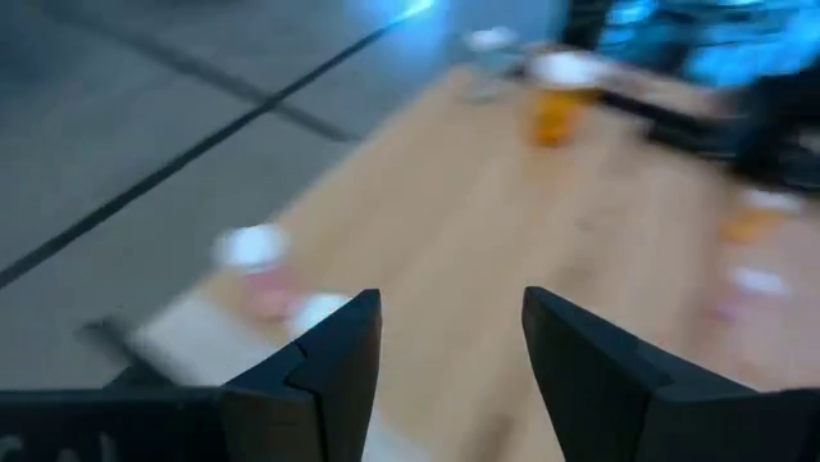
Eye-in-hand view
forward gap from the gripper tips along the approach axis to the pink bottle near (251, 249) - 9.8 centimeters
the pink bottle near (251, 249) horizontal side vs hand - left
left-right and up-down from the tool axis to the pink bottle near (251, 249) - left by 9.3 centimeters, down by 2.3 centimeters
